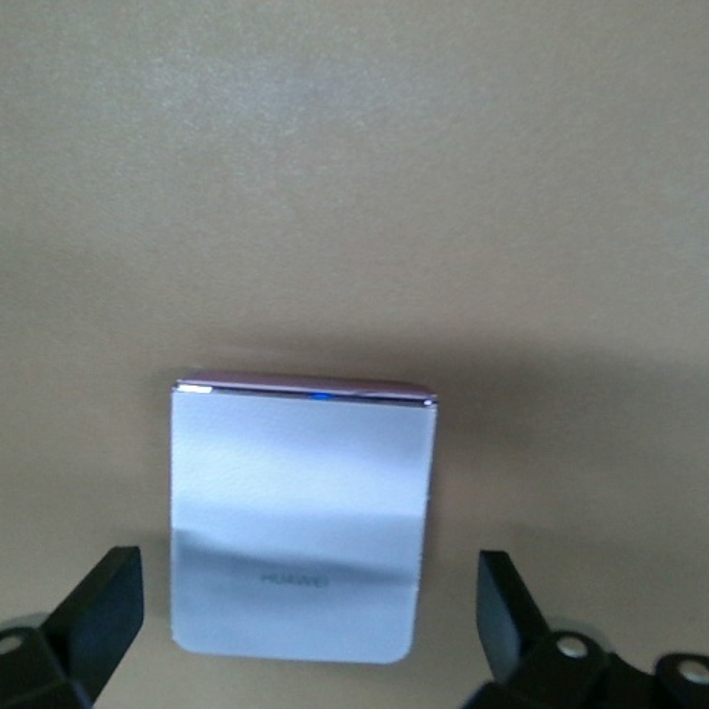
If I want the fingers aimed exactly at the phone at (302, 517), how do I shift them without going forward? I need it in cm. Shift it 0.4 centimeters left and 1.5 centimeters up.
